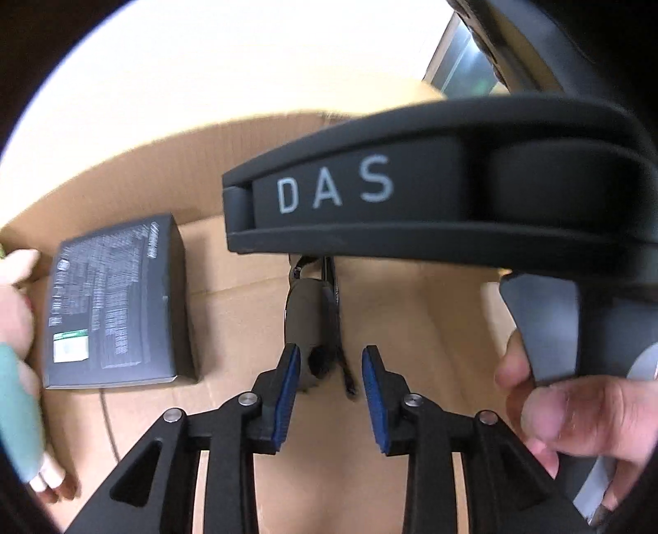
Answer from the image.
So which is further, the surface at x=425, y=473 or the surface at x=355, y=397?
The surface at x=355, y=397.
The surface at x=164, y=359 or the surface at x=158, y=430: which one is nearer the camera?
I'd say the surface at x=158, y=430.
The surface at x=245, y=401 is how far from the camera, in centimeters?
It's 7.5 centimetres away.
Report the depth value at the surface at x=181, y=374. In centimeters, please.
Roughly 9.9 centimetres.
the surface at x=461, y=336 further than 40 centimetres from cam
no
